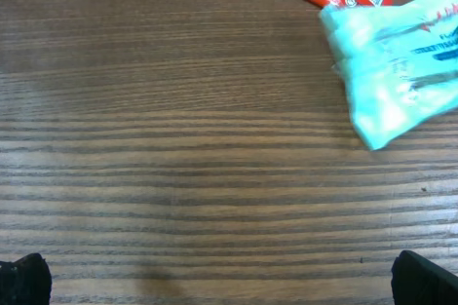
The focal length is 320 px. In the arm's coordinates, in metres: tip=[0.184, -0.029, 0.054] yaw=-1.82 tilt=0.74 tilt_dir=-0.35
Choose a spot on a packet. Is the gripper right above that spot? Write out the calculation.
Packet: at (415, 71)
Spot straight below the gripper: (215, 261)
Offset right in the picture ≈ 0.108 m
Offset up in the picture ≈ 0.102 m
Picture right, in the arm's axes = (cos(yaw), sin(yaw)) = (cos(-1.82), sin(-1.82)) = (-0.247, -0.969)
Picture up, in the arm's axes = (-sin(yaw), cos(yaw)) = (0.969, -0.247)
Move = offset right × picture right + offset up × picture up = 0.108 × (-0.247, -0.969) + 0.102 × (0.969, -0.247) = (0.072, -0.130) m
Goal = tip + move = (0.184, -0.029) + (0.072, -0.130) = (0.256, -0.159) m
Length of the move = √(0.072² + (-0.130)²) = 0.149 m
Lined up (within 0.02 m)? 0.149 ≥ 0.02, so no
